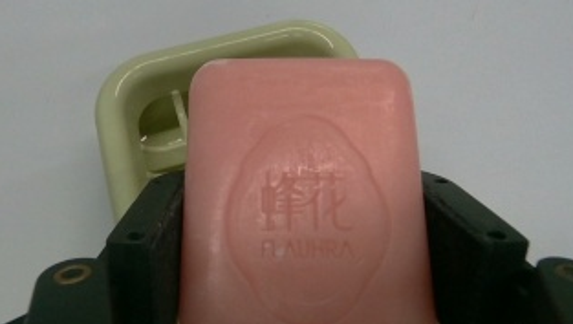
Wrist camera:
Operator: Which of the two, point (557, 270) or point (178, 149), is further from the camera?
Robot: point (178, 149)
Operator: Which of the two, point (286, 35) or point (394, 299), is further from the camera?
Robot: point (286, 35)
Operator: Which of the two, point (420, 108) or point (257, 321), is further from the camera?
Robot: point (420, 108)
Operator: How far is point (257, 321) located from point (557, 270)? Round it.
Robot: 2in
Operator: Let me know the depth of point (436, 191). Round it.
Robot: 3in
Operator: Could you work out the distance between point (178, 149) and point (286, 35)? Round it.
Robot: 2in
